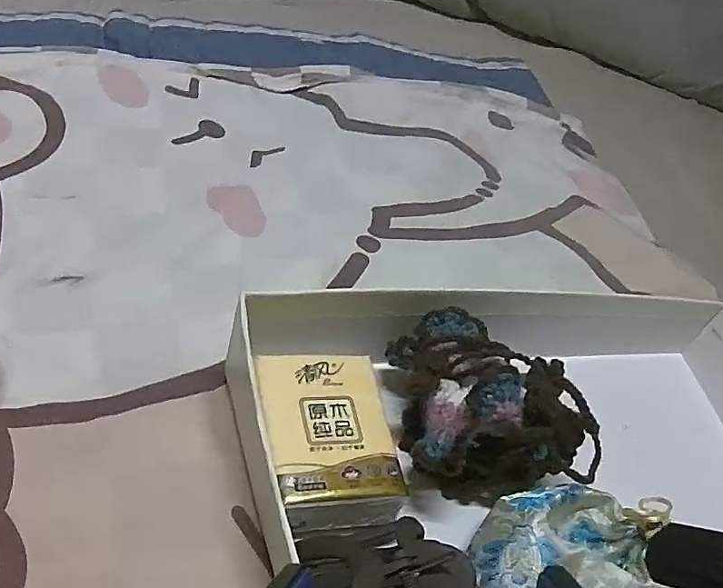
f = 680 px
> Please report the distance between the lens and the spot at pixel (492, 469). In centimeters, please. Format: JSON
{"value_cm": 27}
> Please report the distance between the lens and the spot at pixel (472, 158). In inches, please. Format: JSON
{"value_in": 19}
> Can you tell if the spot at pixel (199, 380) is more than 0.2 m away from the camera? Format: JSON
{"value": true}
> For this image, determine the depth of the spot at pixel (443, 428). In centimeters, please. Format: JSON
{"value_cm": 26}
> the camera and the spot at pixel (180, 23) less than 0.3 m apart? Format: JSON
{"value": false}
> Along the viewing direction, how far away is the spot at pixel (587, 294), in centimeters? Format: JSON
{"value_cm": 35}
